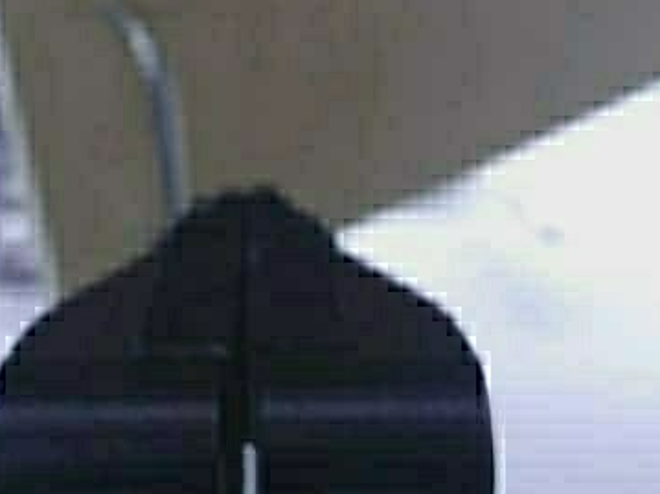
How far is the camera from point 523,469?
796mm

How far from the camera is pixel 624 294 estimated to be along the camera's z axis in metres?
0.908

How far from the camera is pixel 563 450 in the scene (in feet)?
2.647

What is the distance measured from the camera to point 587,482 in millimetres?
791

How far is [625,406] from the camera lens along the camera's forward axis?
0.834m

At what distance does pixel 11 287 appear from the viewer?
2.992ft

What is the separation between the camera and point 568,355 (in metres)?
0.865

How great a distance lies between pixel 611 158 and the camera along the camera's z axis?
40.13 inches
